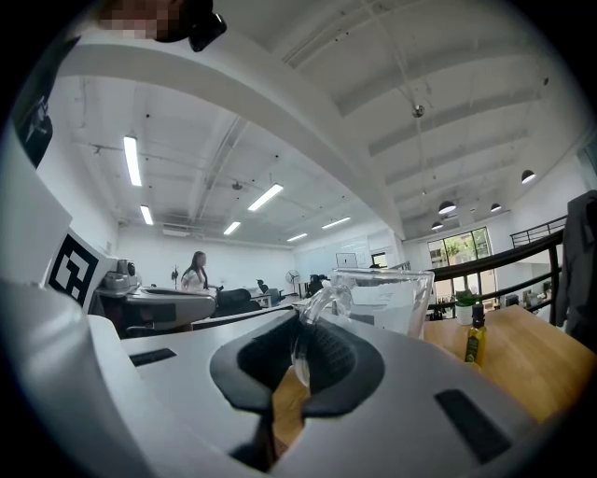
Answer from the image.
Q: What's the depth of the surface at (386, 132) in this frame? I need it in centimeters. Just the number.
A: 254.1
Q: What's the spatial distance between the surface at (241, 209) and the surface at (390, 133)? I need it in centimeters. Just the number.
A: 534.8
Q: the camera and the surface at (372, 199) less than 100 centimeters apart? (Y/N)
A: N
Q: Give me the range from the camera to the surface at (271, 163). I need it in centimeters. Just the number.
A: 330.0
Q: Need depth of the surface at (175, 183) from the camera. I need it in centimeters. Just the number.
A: 301.2
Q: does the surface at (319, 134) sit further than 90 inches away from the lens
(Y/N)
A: N
